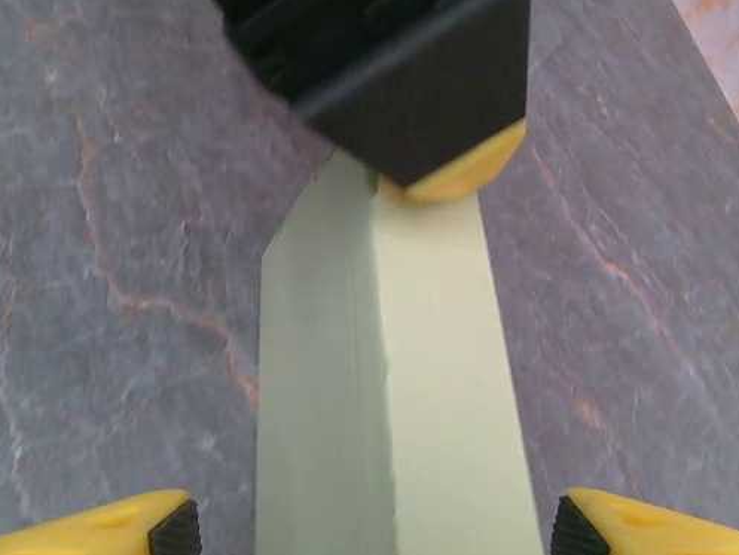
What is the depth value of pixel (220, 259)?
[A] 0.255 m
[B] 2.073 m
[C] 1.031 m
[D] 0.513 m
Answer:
A
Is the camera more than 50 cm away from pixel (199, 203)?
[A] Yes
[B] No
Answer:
B
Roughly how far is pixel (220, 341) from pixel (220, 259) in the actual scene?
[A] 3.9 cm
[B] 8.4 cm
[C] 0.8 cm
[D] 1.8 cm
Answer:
A
